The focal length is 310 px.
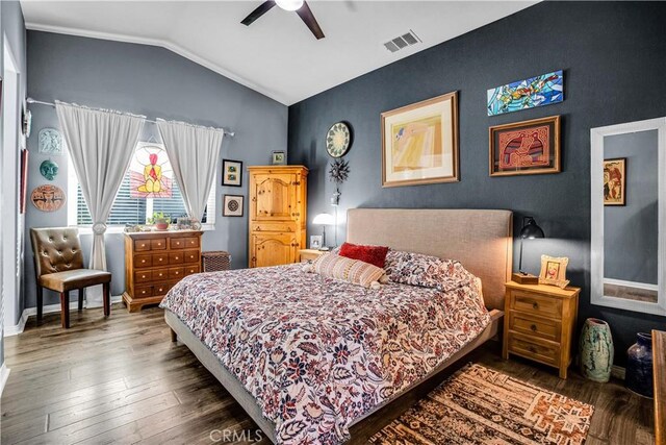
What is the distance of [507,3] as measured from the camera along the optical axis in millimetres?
2934

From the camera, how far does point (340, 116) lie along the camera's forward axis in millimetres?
4797

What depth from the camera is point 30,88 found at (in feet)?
12.0

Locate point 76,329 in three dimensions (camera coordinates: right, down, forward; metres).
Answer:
(-2.68, 1.12, 3.29)

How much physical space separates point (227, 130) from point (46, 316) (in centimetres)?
337

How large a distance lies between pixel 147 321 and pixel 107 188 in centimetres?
181

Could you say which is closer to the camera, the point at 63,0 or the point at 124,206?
the point at 63,0

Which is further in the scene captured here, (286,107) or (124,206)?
(286,107)

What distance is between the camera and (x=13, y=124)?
10.3 ft

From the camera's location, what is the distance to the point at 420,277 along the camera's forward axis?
9.24 ft

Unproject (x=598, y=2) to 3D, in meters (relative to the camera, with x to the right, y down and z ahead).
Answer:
(2.18, -1.80, 2.58)

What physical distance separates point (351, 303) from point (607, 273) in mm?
2127

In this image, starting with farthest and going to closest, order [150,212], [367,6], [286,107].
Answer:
[286,107]
[150,212]
[367,6]

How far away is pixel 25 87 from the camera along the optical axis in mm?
3500

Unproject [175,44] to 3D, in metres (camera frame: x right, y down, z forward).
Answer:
(-2.22, -2.51, 4.43)

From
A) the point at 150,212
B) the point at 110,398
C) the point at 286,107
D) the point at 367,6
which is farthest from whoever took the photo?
the point at 286,107

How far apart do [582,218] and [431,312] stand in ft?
5.09

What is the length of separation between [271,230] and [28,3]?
12.0 feet

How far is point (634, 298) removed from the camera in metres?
2.44

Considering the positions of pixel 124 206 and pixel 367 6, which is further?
pixel 124 206

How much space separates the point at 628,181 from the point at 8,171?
18.3 ft

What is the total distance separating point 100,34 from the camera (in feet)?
13.1

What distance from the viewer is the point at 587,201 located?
2.62 metres
